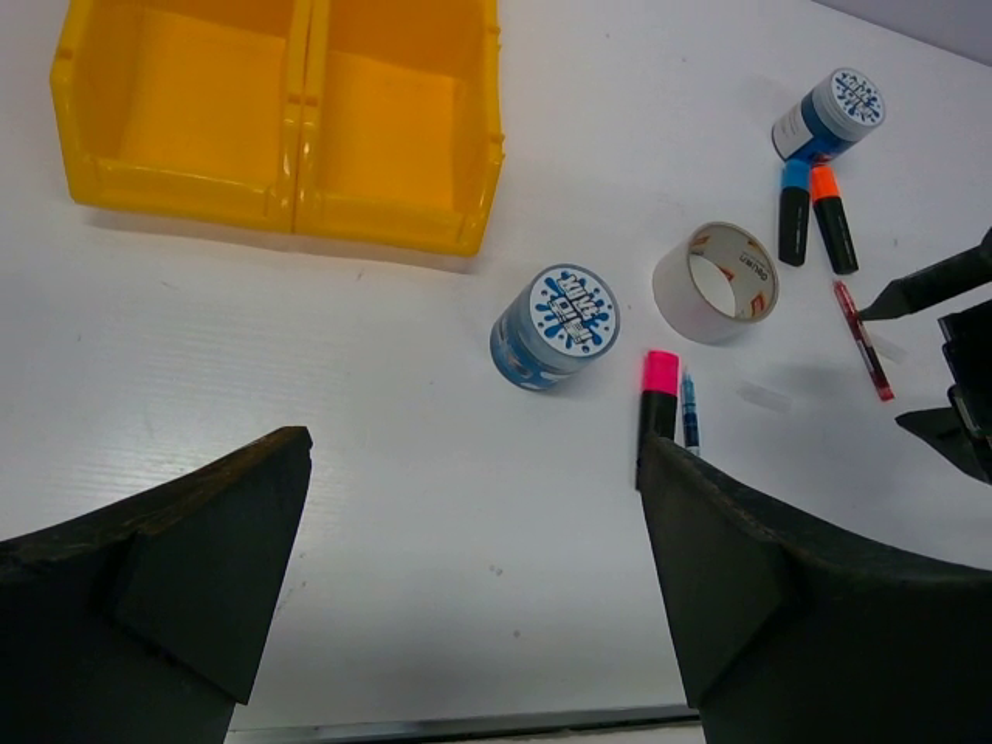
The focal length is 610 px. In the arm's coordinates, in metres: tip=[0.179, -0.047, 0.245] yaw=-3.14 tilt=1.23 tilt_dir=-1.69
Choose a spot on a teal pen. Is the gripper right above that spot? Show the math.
Teal pen: pixel (690, 425)
Going straight down, the gripper lands at: (353, 526)
Error right in the image ≈ 0.240 m
Error up in the image ≈ 0.083 m
Image right, in the arm's axes = (cos(yaw), sin(yaw)) = (cos(-3.14), sin(-3.14)) = (-1.000, -0.002)
Image up, in the arm's axes = (-sin(yaw), cos(yaw)) = (0.002, -1.000)
Move = error right × image right + error up × image up = 0.240 × (-1.000, -0.002) + 0.083 × (0.002, -1.000) = (-0.240, -0.083) m
Target = tip + move = (0.179, -0.047) + (-0.240, -0.083) = (-0.061, -0.130) m
Distance to move = √((-0.240)² + (-0.083)²) = 0.254 m
Lined up (within 0.02 m)? 0.254 ≥ 0.02, so no
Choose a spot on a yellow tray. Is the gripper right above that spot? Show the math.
Yellow tray: pixel (315, 117)
Going straight down, the gripper lands at: (353, 526)
Error right in the image ≈ -0.050 m
Error up in the image ≈ 0.216 m
Image right, in the arm's axes = (cos(yaw), sin(yaw)) = (cos(-3.14), sin(-3.14)) = (-1.000, -0.002)
Image up, in the arm's axes = (-sin(yaw), cos(yaw)) = (0.002, -1.000)
Move = error right × image right + error up × image up = -0.050 × (-1.000, -0.002) + 0.216 × (0.002, -1.000) = (0.050, -0.216) m
Target = tip + move = (0.179, -0.047) + (0.050, -0.216) = (0.229, -0.263) m
Distance to move = √(0.050² + (-0.216)²) = 0.222 m
Lined up (within 0.02 m)? 0.222 ≥ 0.02, so no
